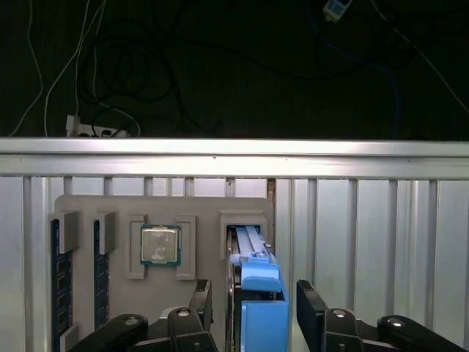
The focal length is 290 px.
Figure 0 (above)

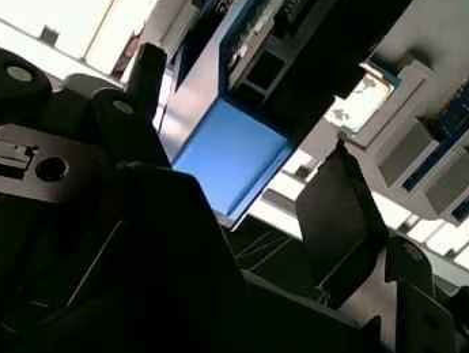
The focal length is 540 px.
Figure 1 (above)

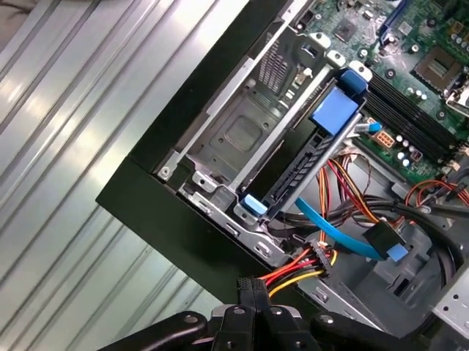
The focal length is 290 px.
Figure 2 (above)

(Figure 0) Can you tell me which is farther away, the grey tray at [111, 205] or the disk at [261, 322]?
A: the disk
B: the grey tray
B

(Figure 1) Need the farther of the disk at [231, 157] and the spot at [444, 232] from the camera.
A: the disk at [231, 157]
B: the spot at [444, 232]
B

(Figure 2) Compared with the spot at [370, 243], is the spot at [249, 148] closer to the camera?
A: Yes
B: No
B

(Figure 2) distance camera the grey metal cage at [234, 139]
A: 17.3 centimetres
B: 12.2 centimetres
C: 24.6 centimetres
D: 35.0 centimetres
D

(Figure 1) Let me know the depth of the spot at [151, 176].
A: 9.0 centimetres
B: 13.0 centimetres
A

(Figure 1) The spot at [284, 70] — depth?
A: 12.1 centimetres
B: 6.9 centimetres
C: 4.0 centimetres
A

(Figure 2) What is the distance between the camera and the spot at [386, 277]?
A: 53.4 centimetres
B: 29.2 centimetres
B

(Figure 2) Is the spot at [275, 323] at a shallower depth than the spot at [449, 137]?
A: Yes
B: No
A

